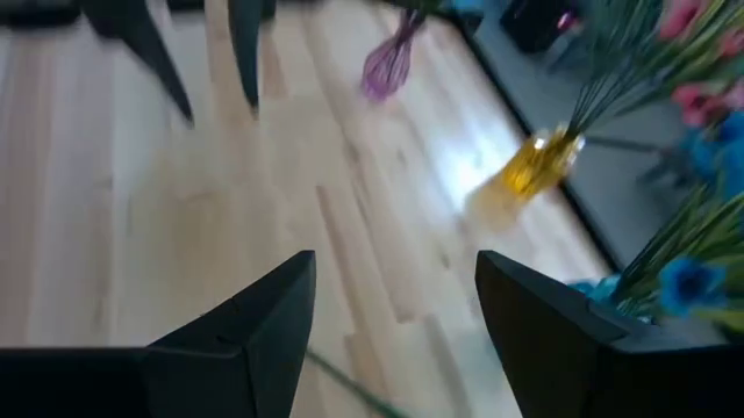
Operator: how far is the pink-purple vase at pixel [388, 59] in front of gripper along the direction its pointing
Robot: Approx. 43 centimetres.
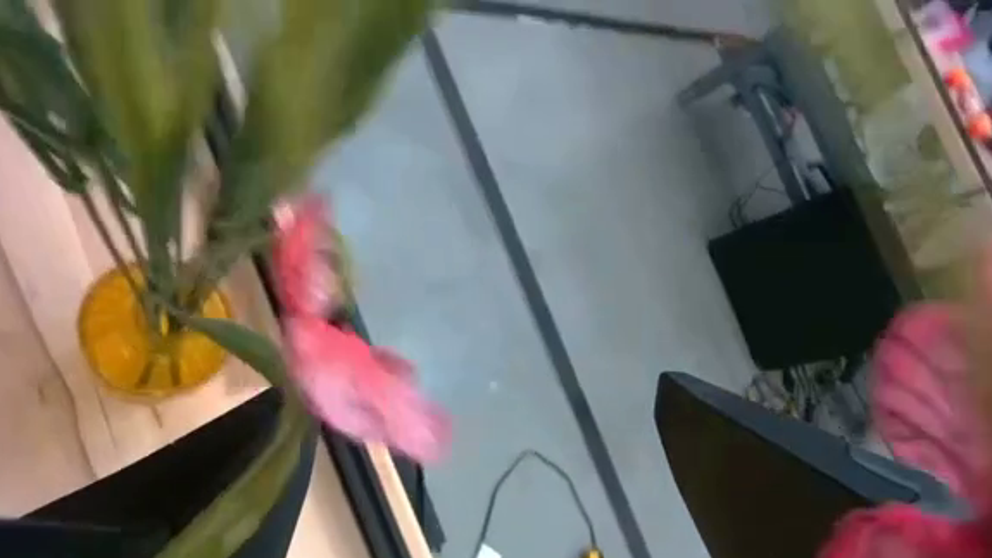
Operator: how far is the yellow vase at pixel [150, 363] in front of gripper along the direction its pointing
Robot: Approx. 15 centimetres.
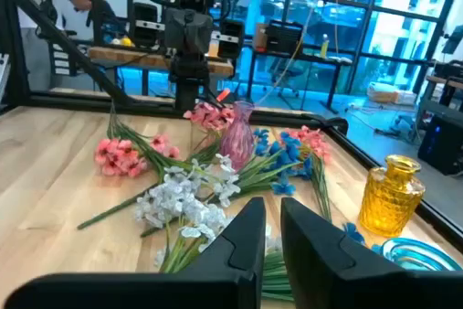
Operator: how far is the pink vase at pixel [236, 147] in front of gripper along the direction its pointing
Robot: Approx. 38 centimetres.
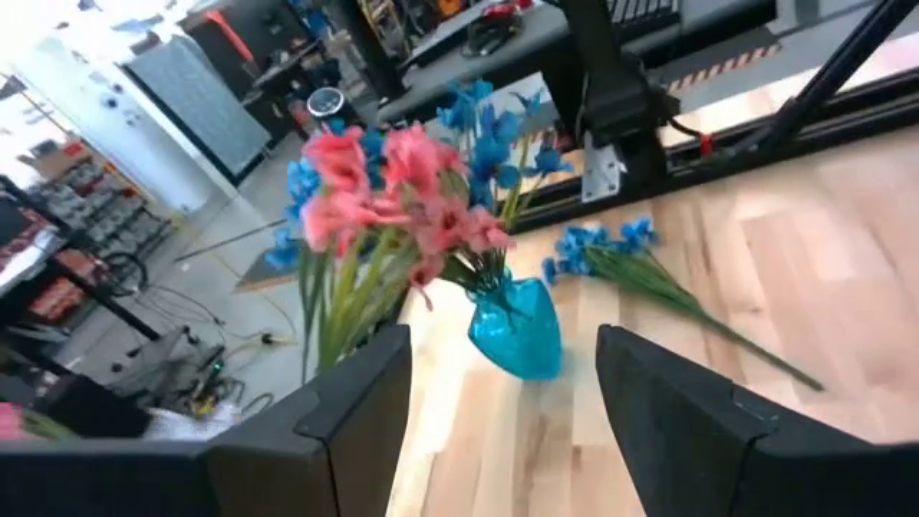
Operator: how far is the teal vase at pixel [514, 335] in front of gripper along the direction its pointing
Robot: Approx. 29 centimetres.
